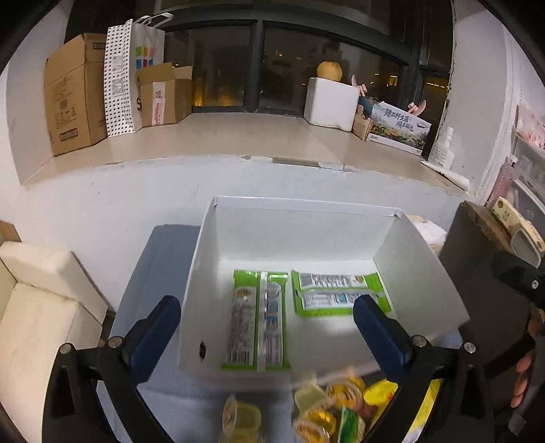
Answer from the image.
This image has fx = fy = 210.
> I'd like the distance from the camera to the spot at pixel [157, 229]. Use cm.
38 centimeters
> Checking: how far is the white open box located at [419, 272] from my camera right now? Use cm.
24 centimeters
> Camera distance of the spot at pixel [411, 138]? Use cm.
61 centimeters
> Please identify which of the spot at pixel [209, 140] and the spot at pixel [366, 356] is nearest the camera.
the spot at pixel [366, 356]
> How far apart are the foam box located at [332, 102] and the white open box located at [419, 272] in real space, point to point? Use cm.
62 centimeters
